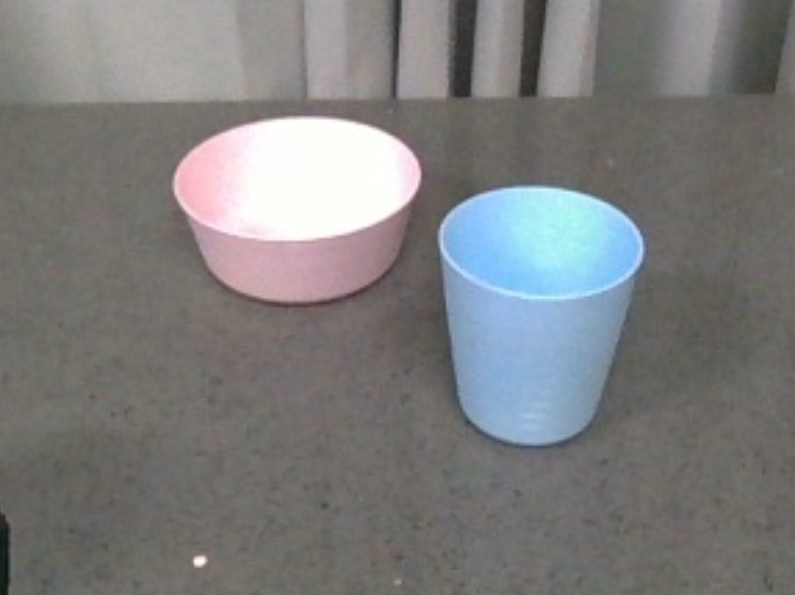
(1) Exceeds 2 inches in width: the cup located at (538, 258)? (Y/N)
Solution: Y
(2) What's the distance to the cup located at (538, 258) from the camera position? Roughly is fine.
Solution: About 46 centimeters
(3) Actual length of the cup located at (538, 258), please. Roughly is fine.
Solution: About 10 centimeters
